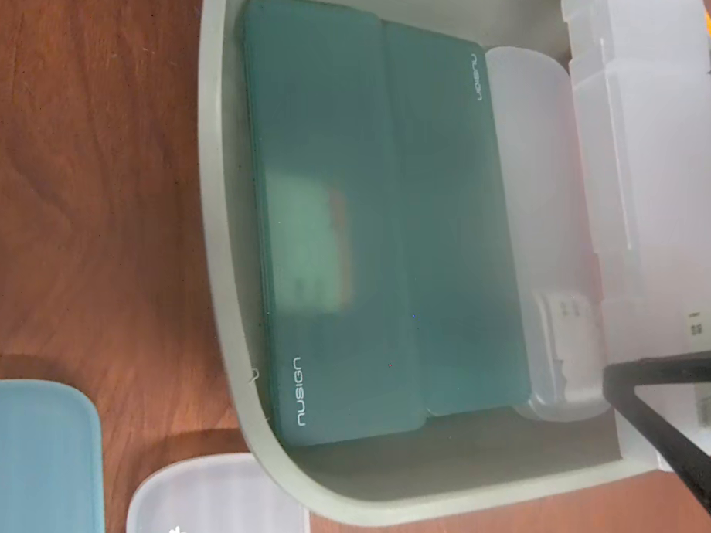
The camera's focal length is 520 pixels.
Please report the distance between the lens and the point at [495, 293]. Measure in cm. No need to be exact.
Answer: Roughly 28 centimetres.
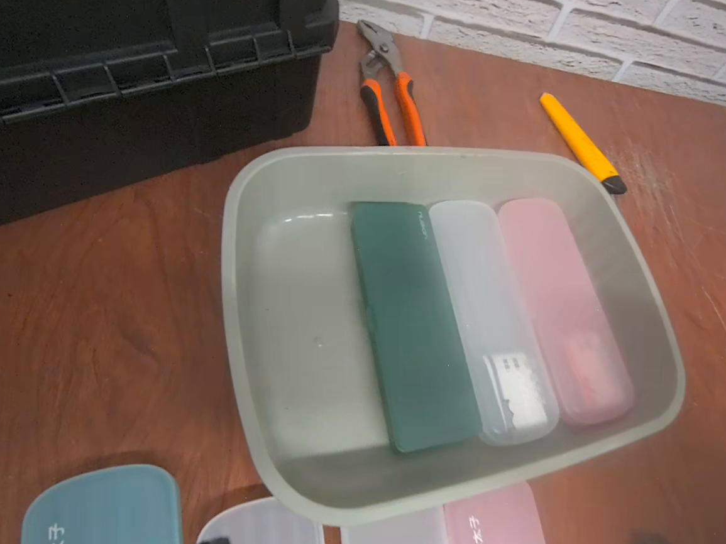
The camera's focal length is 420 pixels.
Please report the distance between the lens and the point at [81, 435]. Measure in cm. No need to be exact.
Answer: Roughly 29 centimetres.
